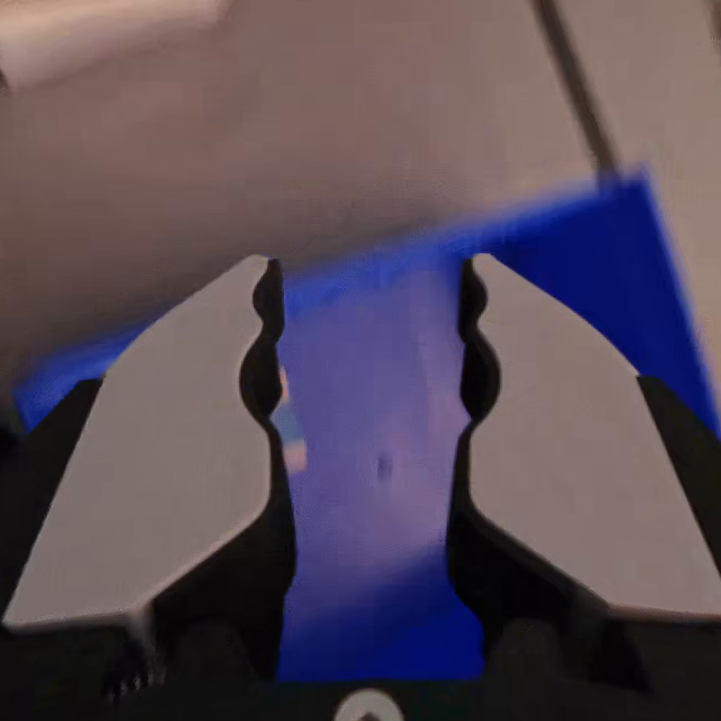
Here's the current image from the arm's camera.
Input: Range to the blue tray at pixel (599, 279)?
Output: About 339 mm
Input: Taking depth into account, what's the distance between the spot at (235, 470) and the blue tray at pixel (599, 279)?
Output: About 304 mm
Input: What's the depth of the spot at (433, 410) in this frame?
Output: About 362 mm
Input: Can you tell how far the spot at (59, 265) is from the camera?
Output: About 283 mm
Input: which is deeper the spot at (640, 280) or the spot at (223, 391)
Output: The spot at (640, 280)
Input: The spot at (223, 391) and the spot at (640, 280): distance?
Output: About 286 mm
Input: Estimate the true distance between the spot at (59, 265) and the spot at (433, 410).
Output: About 209 mm
